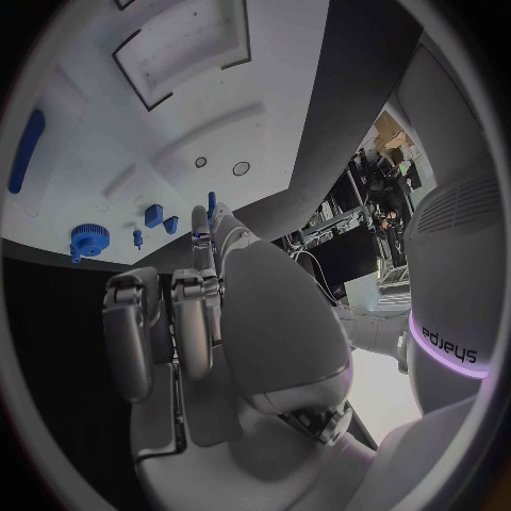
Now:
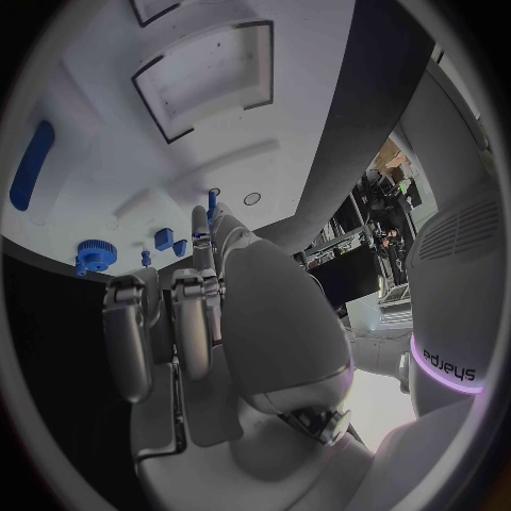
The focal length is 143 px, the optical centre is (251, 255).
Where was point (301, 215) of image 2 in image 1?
[296, 189]
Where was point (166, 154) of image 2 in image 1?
[150, 125]
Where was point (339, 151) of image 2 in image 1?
[331, 118]
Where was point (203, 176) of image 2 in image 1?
[189, 145]
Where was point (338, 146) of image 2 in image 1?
[329, 112]
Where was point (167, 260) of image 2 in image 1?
[159, 240]
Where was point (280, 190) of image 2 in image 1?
[271, 159]
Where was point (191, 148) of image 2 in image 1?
[174, 116]
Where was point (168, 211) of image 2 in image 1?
[156, 185]
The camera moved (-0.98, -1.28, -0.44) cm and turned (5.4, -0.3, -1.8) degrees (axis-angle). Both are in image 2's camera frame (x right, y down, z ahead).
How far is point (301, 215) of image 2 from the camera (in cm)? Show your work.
Same point in image 1: (296, 189)
Lens distortion: too large to triangulate
Depth ≈ 30.3 cm
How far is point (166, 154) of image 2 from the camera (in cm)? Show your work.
Same point in image 1: (150, 125)
Lens distortion: too large to triangulate
Depth ≈ 9.0 cm
